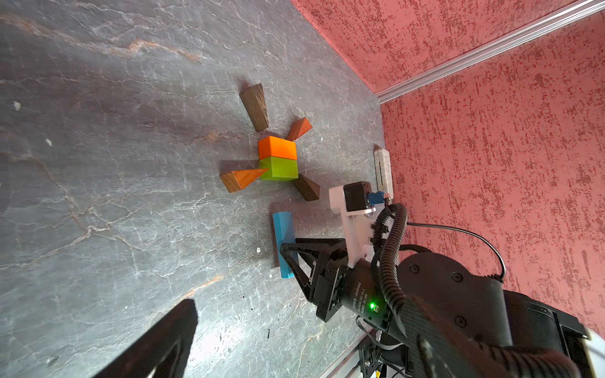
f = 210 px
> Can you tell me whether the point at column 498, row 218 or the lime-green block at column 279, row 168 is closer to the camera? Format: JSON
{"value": "lime-green block at column 279, row 168"}
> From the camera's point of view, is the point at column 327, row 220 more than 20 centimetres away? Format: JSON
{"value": true}
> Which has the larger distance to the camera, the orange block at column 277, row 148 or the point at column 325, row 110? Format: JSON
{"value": "point at column 325, row 110"}
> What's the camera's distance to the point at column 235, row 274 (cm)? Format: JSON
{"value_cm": 27.7}
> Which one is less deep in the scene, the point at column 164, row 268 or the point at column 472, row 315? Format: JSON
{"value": "point at column 472, row 315"}
